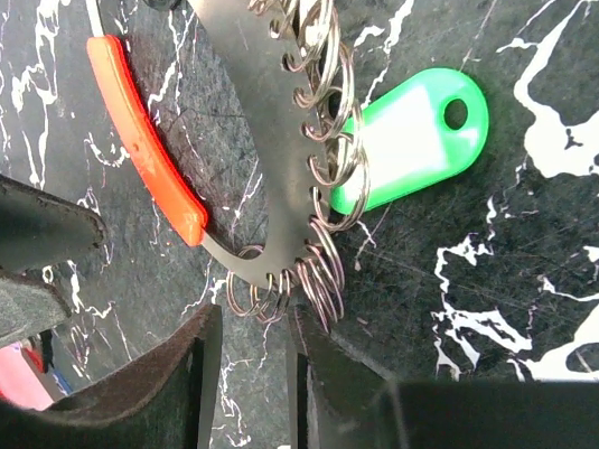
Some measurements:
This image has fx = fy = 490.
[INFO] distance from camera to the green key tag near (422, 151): 102 mm
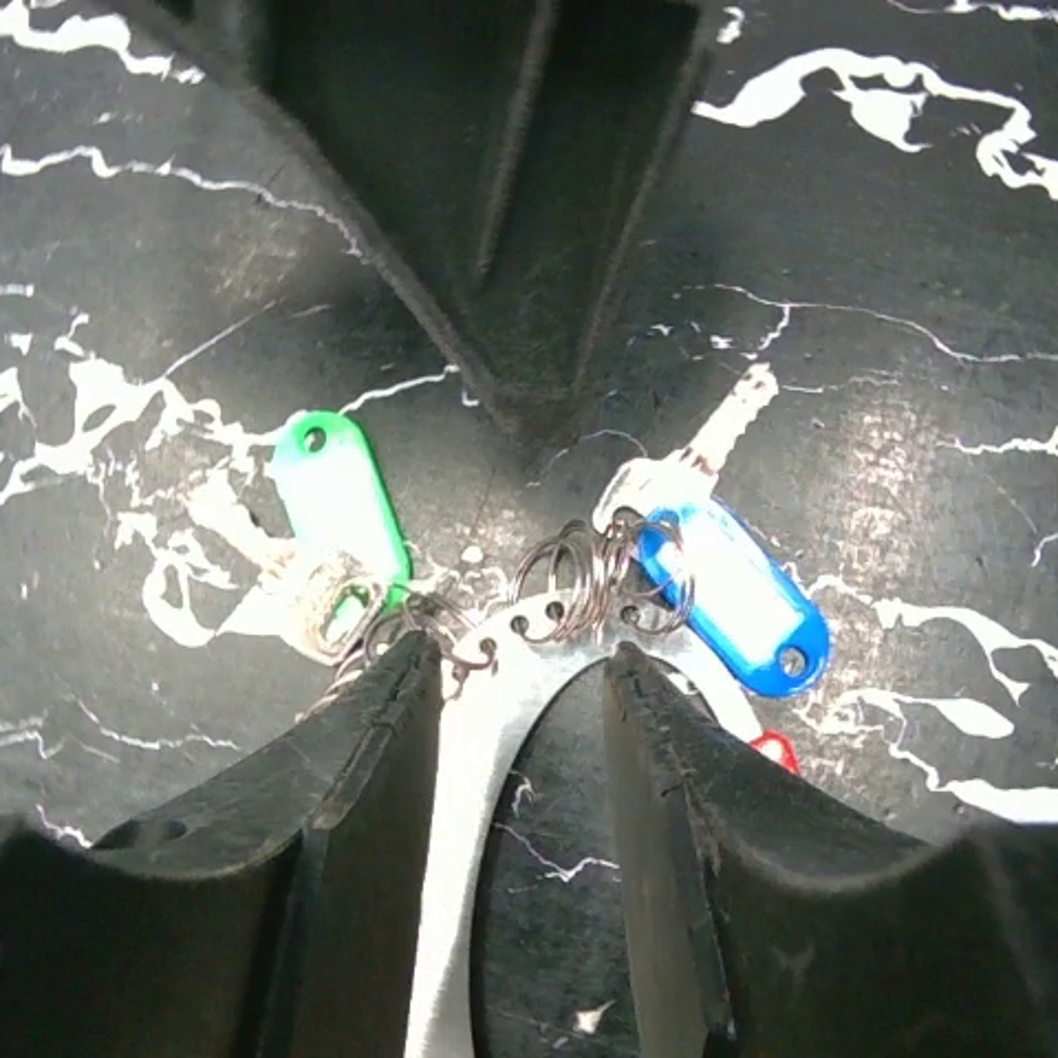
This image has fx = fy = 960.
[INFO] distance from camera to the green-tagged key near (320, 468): 212 mm
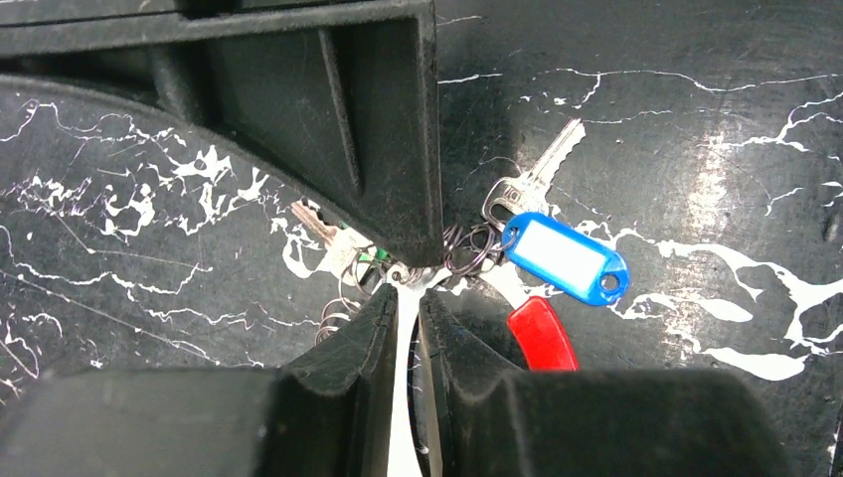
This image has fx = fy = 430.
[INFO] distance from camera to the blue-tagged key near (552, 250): 162 mm
